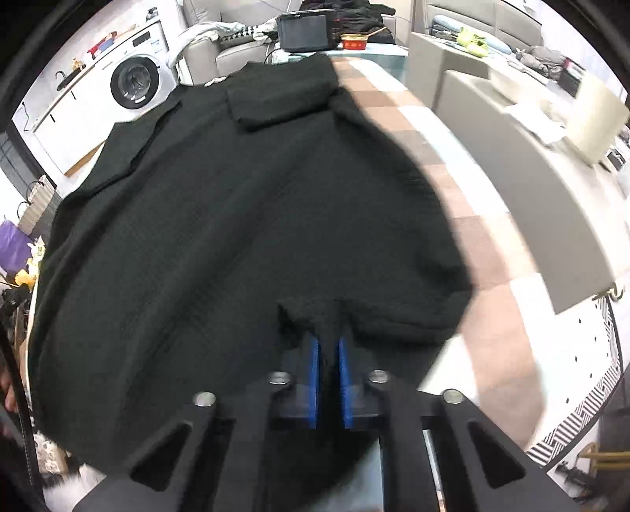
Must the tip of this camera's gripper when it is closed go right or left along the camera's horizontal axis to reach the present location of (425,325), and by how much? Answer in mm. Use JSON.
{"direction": "right", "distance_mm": 64}

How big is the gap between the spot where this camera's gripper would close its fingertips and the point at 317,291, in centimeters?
3.7

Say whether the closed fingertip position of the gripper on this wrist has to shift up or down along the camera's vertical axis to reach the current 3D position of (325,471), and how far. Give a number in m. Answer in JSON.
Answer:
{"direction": "down", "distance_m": 0.080}

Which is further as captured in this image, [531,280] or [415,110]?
[415,110]

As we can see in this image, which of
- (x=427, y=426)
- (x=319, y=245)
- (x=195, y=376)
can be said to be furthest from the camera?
(x=319, y=245)

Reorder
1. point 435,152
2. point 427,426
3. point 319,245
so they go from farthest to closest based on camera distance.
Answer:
point 435,152
point 319,245
point 427,426

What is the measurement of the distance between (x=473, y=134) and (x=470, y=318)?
0.28 m

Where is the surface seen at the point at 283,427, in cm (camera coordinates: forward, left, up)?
(6.4, 1.3, -5.0)

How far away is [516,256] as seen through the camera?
0.535 ft

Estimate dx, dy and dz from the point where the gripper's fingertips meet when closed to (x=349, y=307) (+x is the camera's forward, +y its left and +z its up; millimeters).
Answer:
(20, -14, 13)

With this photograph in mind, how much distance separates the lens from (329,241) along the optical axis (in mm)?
175

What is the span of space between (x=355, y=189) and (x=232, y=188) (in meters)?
0.11

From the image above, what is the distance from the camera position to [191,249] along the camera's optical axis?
6.78 inches

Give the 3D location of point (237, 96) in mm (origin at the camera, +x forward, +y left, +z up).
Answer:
(291, 139, 276)

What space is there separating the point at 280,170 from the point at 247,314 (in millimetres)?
130

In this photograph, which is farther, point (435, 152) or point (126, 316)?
point (435, 152)

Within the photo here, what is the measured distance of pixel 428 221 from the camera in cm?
17.3

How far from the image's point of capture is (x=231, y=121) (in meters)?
0.26

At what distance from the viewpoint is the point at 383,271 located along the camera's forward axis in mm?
162

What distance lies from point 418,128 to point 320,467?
0.34 meters

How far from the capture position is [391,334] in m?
0.14

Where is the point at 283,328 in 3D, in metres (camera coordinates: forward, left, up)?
(0.149, 0.026, -0.038)

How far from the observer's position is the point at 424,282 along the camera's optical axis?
0.16 m

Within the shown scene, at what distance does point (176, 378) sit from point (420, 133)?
34.1 centimetres

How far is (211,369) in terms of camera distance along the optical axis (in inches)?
5.31

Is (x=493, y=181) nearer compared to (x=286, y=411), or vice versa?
(x=286, y=411)

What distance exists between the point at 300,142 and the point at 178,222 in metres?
0.14
